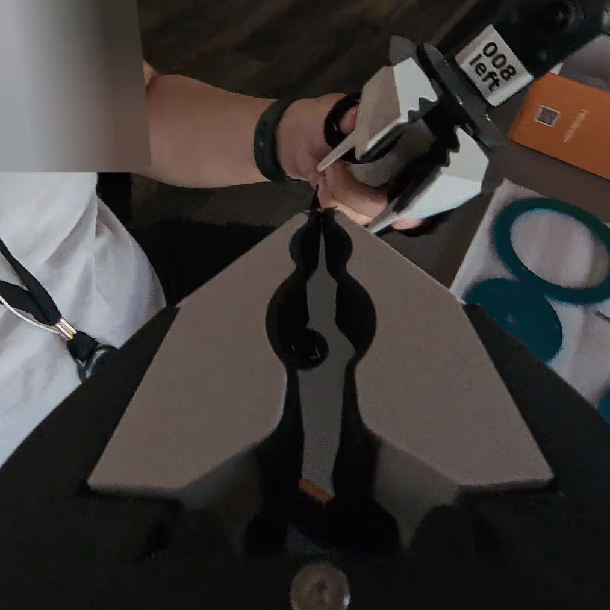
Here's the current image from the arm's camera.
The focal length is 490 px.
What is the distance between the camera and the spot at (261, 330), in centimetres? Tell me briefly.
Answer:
From the lens, the spot at (261, 330) is about 9.1 centimetres away.
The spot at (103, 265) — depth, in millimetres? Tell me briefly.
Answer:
Relative to the camera, the spot at (103, 265) sits at a depth of 393 millimetres.
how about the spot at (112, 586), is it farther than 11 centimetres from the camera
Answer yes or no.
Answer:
No
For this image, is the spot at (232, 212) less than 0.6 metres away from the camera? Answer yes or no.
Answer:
No
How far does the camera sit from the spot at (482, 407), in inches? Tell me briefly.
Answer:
Along the camera's viewing axis, the spot at (482, 407) is 3.0 inches out.
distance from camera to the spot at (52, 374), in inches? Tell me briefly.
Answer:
The distance between the lens and the spot at (52, 374) is 14.0 inches.
